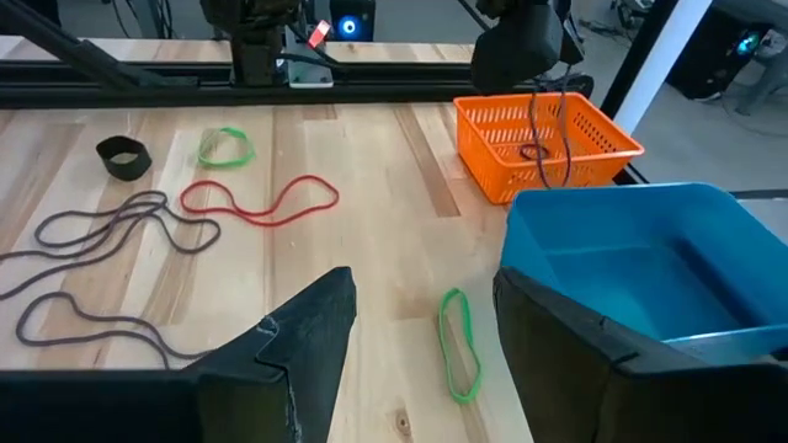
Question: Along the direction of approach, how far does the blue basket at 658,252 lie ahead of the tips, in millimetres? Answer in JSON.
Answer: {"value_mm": 220}

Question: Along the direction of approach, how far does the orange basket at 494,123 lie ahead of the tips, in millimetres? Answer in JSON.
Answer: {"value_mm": 339}

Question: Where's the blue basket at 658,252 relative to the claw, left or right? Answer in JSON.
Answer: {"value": "right"}

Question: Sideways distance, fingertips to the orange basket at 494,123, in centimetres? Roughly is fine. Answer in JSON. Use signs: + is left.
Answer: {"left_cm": -10}

